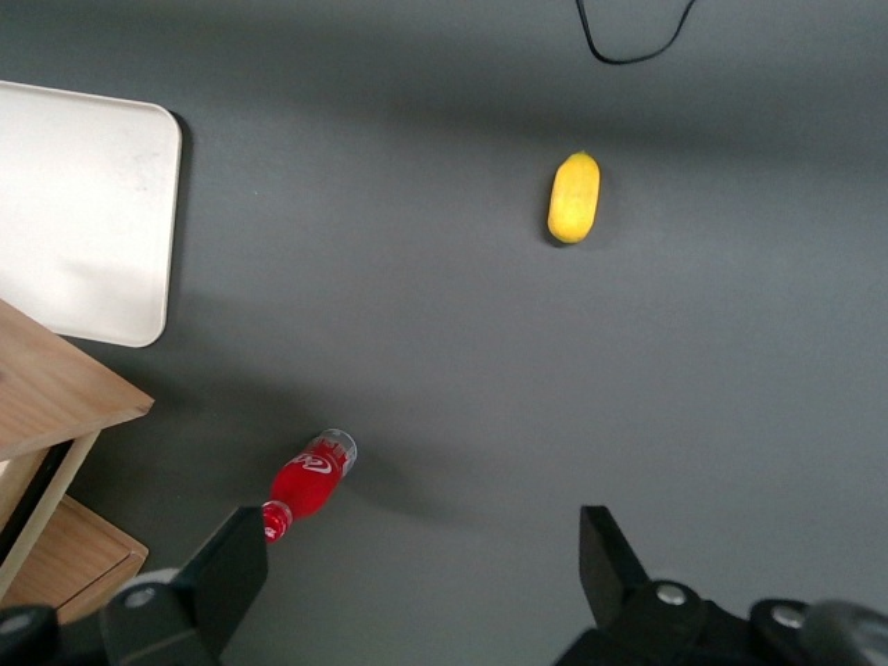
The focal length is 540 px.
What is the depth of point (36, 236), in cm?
60.9
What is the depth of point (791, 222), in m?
0.556
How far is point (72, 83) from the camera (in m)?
0.585
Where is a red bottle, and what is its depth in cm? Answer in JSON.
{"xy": [307, 482], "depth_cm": 49.3}
